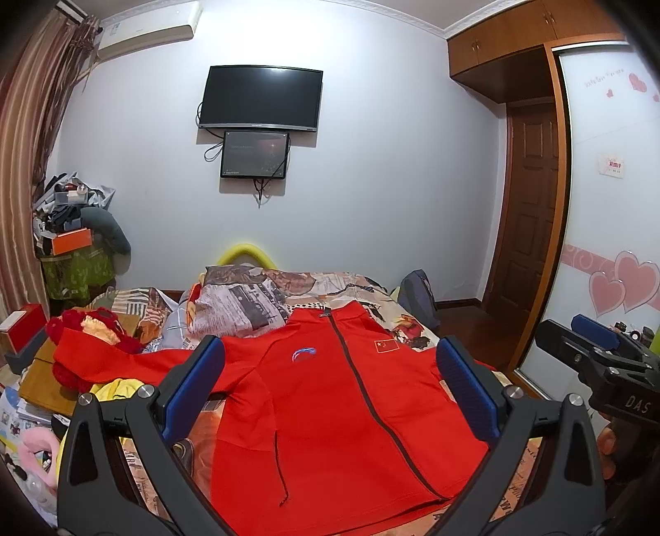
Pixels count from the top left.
Operator: Who's closer to the camera, the point at (521, 227) or the point at (241, 290)? Return JSON.
Robot: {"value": "point at (241, 290)"}
Operator: The point at (393, 84) and the point at (339, 339): which one is nearer to the camera? Return JSON.
Robot: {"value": "point at (339, 339)"}
Operator: distance from camera to the point at (208, 74)? (Unit: m) Return JSON.
Robot: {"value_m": 1.05}
